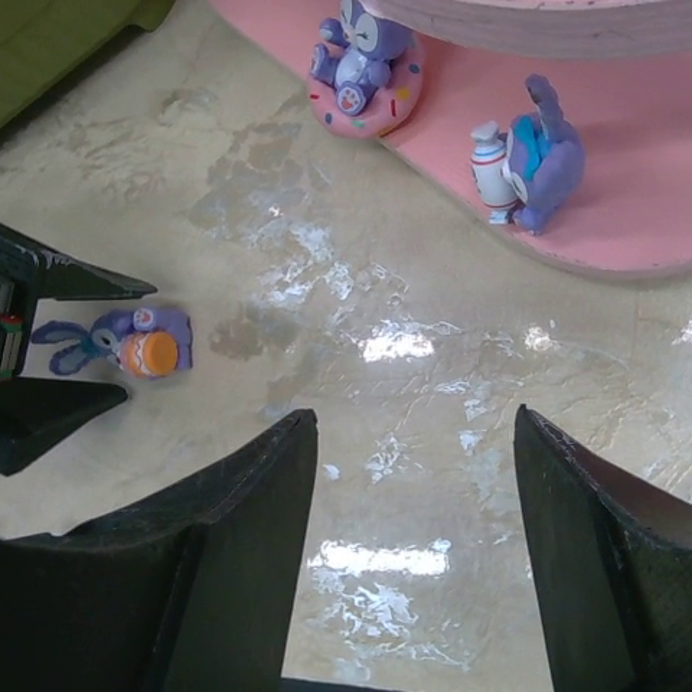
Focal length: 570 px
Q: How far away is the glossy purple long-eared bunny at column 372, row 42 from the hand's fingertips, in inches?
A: 7.2 inches
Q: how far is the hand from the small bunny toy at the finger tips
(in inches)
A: 8.5 inches
